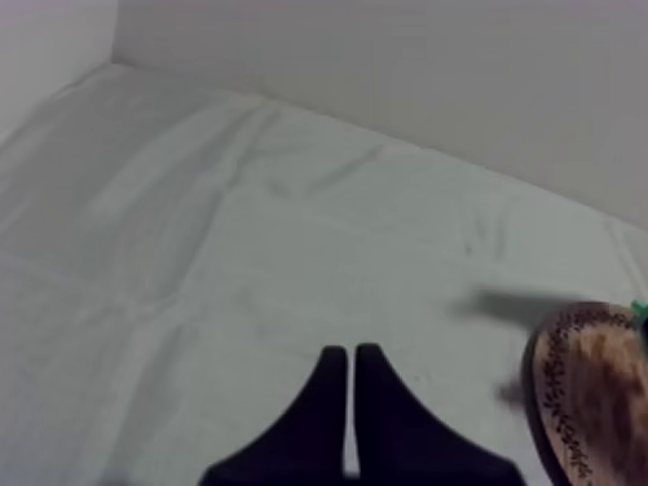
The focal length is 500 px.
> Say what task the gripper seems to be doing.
Possibly reaching for an object on the table
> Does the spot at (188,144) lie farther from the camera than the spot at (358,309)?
Yep.
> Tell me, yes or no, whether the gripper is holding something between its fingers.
No
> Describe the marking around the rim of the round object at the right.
Dark speckled pattern on tan
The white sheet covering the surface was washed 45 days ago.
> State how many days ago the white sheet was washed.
45 days
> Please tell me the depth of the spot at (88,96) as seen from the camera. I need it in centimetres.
The camera is 56.8 cm from the spot at (88,96).
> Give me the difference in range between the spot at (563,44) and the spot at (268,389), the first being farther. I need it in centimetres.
About 24.2 cm.
